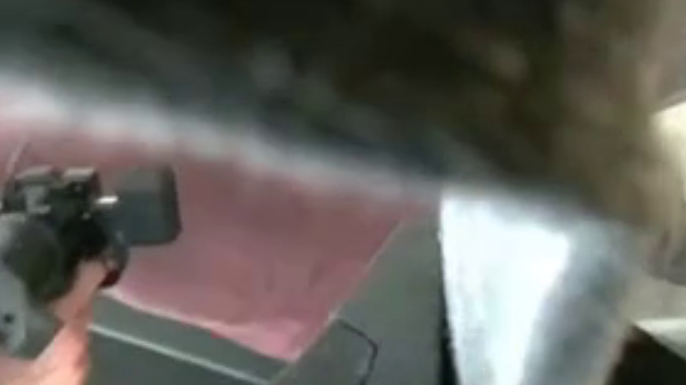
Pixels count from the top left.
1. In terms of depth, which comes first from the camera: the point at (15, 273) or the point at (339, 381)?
the point at (339, 381)
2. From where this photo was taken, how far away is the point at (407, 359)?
about 68mm
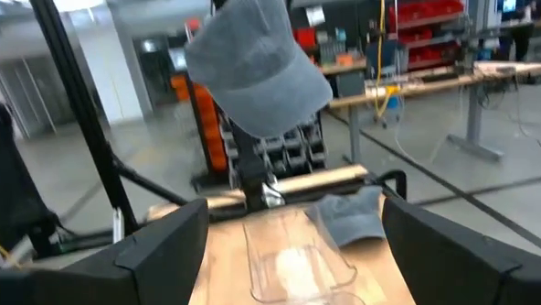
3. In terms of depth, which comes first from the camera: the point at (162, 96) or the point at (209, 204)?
the point at (209, 204)
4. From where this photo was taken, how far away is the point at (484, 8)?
about 4665mm
